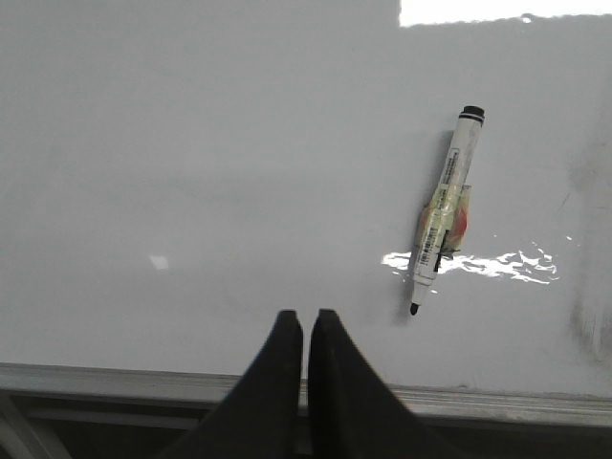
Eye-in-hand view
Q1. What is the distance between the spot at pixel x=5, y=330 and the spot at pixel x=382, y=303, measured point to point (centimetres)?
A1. 27.5 cm

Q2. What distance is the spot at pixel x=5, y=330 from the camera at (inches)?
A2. 13.8 in

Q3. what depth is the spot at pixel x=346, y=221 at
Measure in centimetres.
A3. 32.9 cm

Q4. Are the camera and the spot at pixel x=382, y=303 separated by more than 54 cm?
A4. no

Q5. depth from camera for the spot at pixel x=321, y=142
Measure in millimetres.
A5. 333 mm

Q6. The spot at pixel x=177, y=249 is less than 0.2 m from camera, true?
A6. no

